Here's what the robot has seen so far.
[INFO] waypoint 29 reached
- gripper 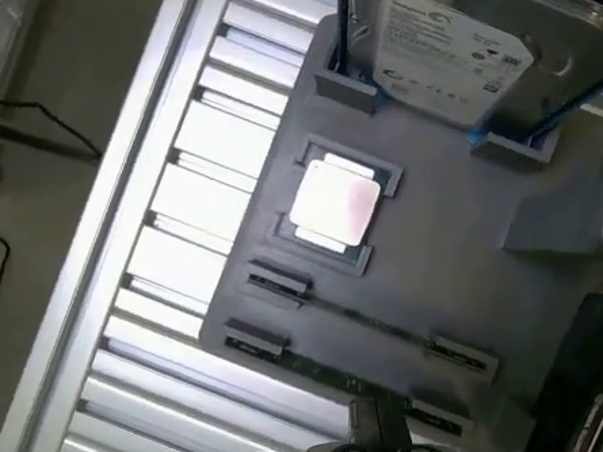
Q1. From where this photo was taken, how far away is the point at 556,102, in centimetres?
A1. 21.9 centimeters

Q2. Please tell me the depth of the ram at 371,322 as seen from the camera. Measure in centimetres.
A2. 29.9 centimeters

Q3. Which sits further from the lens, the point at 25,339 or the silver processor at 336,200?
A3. the point at 25,339

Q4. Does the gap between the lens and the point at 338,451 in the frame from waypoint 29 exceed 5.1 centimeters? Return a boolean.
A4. true

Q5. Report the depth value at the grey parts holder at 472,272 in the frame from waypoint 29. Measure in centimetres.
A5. 29.7 centimeters

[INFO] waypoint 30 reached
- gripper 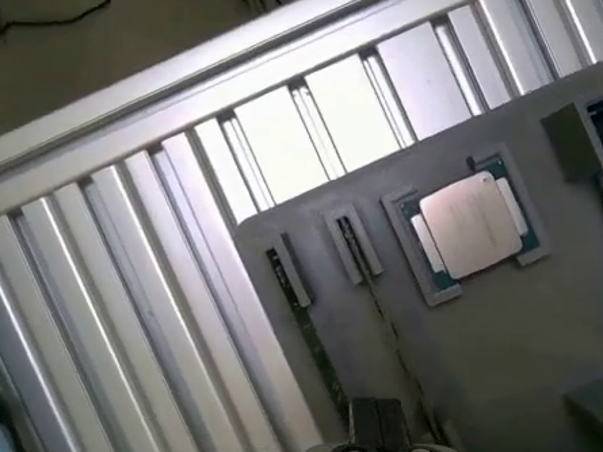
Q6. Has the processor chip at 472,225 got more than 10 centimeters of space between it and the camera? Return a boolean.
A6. true

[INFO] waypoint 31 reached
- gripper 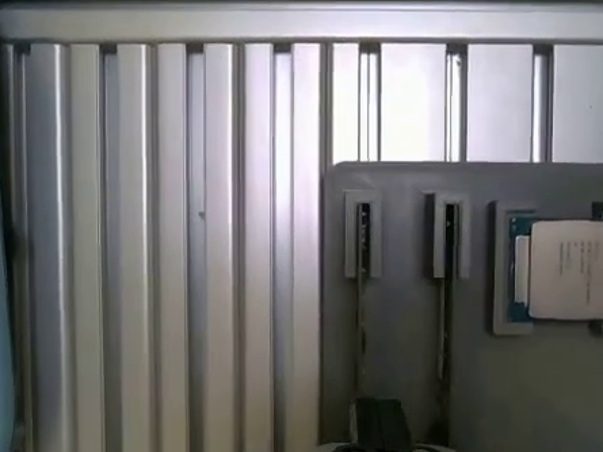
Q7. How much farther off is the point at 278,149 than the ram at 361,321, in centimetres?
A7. 3.5 centimeters

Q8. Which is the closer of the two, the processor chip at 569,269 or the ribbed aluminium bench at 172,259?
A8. the processor chip

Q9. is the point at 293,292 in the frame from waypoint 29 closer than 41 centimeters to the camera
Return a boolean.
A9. true

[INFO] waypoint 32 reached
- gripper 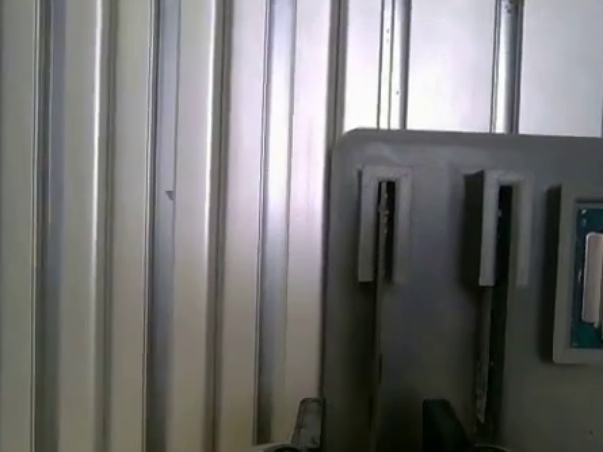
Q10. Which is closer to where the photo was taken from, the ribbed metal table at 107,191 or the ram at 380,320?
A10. the ram

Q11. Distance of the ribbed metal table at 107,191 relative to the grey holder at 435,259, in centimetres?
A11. 11.8 centimeters

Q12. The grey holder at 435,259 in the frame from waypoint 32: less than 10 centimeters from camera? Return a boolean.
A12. false

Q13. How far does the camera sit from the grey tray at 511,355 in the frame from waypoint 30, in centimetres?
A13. 25.4 centimeters

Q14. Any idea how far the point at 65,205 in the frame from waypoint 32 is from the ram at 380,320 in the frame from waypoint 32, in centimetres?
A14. 11.8 centimeters

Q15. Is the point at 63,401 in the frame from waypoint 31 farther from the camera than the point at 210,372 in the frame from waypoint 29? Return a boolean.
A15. false

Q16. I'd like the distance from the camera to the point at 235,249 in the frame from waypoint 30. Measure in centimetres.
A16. 27.5 centimeters

